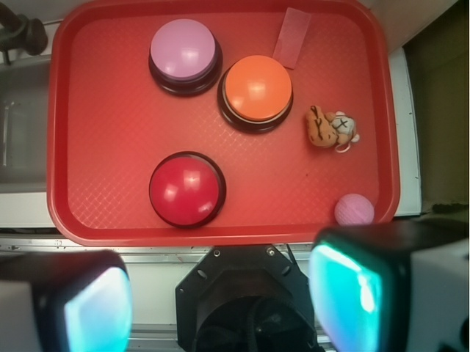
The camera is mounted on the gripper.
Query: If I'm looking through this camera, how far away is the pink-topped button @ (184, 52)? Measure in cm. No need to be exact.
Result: 26 cm
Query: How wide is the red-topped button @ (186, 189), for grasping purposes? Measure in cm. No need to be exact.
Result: 8 cm
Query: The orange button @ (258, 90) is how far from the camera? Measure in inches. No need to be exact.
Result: 10 in
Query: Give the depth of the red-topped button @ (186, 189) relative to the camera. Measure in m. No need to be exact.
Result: 0.25 m
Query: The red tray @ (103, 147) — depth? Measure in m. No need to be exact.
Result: 0.28 m
